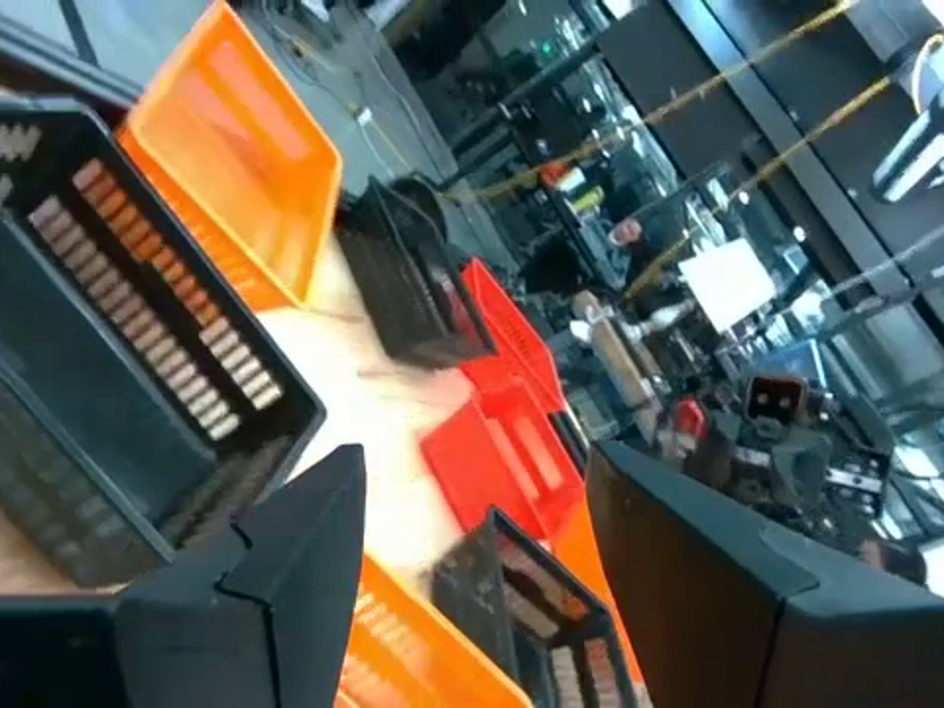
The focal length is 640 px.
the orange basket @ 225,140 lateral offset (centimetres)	left 13
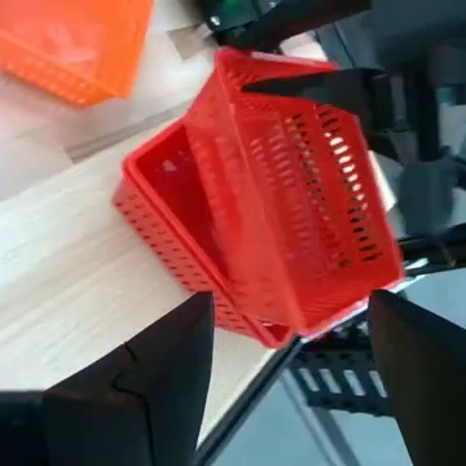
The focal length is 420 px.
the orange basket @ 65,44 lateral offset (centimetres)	left 16
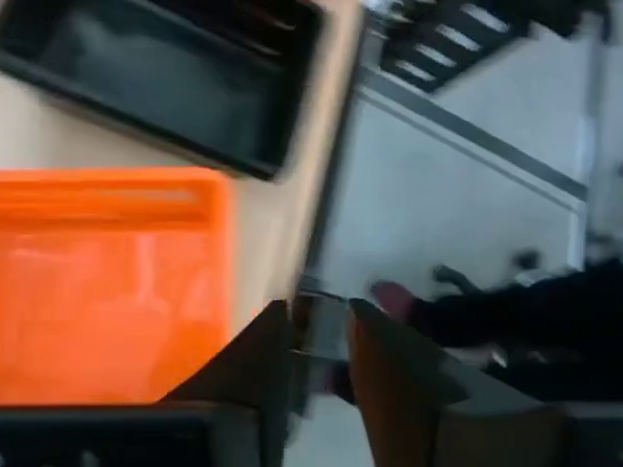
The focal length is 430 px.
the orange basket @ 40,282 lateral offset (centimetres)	left 15
